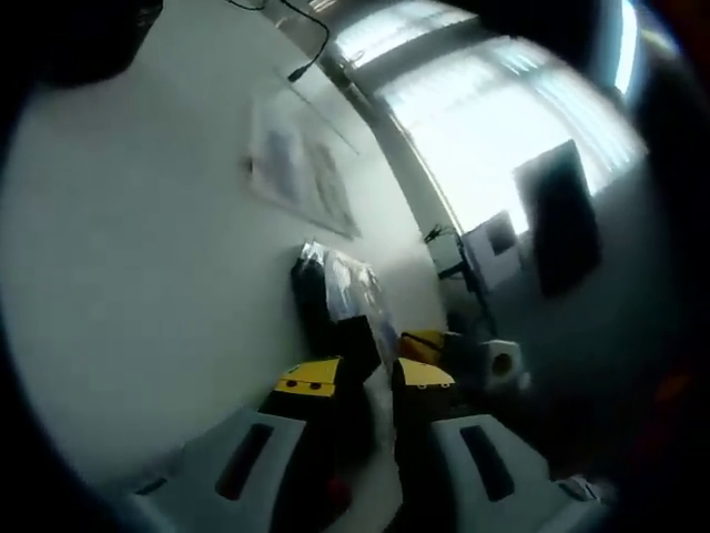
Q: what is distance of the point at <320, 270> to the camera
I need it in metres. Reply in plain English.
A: It's 0.17 m away.
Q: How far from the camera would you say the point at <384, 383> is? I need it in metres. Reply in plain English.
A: Close to 0.19 m.
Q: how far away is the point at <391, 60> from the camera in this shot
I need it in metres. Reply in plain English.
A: 1.89 m or so.
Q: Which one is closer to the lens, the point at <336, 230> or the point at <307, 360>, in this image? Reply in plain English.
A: The point at <307, 360> is the nearer one.
